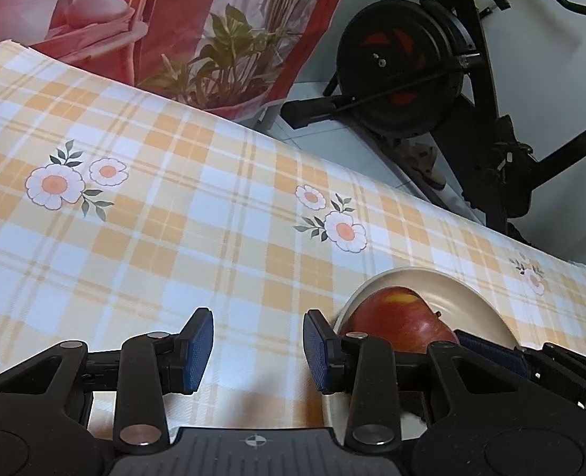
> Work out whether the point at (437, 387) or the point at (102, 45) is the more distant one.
The point at (102, 45)
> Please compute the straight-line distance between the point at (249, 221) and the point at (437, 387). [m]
About 0.206 m
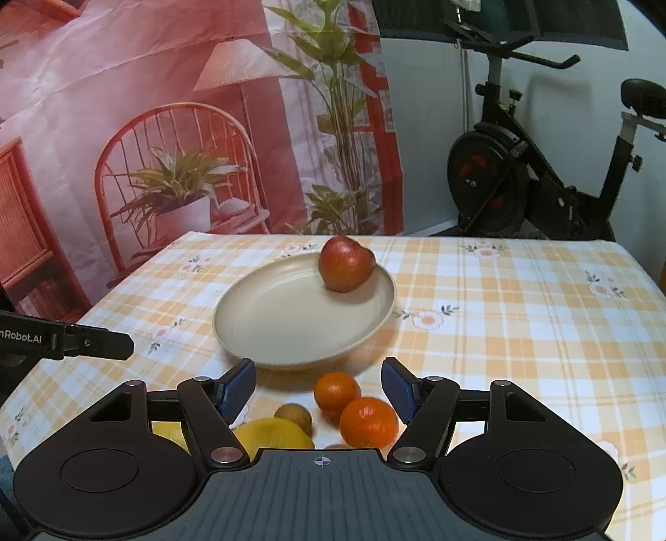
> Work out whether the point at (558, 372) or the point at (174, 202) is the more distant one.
The point at (174, 202)
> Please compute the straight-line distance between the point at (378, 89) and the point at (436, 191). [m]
About 0.764 m
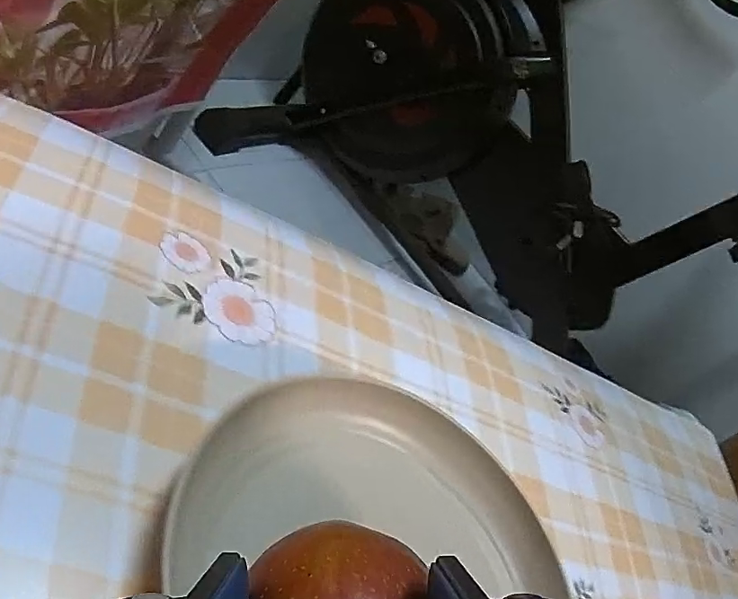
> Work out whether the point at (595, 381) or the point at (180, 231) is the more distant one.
The point at (595, 381)
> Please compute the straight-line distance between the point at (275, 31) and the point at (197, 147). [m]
About 0.379 m
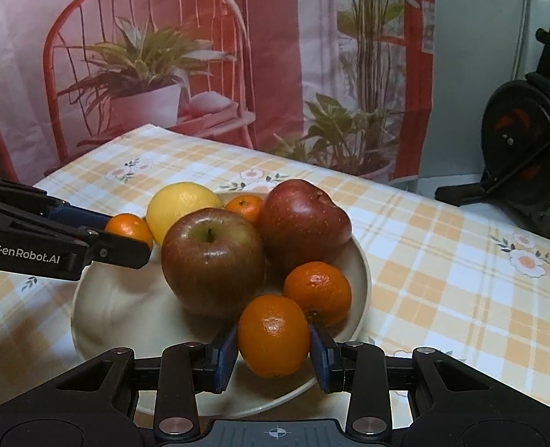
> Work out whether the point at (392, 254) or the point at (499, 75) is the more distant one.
The point at (499, 75)
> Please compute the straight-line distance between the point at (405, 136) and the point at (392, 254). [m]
About 0.696 m
